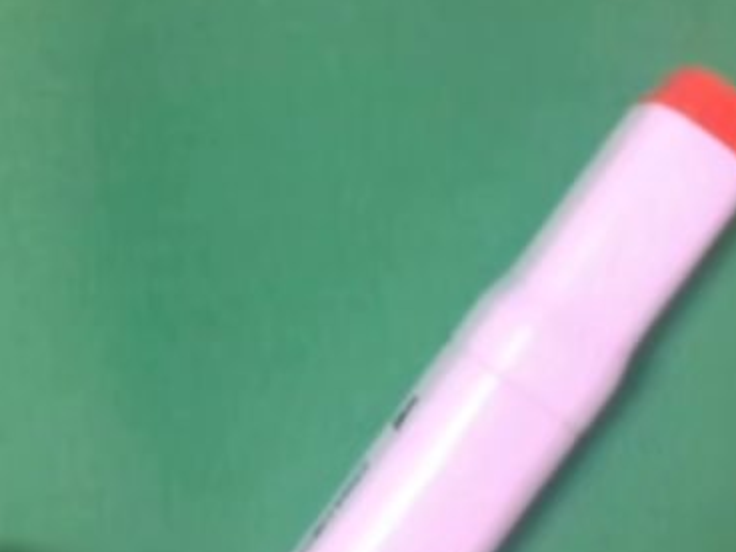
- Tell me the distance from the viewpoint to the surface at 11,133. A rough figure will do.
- 13 cm.
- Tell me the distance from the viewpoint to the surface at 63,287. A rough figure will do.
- 13 cm.
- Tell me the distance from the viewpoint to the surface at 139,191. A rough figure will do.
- 13 cm.
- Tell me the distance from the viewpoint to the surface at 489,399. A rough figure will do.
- 12 cm.
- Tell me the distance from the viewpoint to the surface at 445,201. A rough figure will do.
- 14 cm.
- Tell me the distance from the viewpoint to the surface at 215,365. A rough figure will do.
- 13 cm.
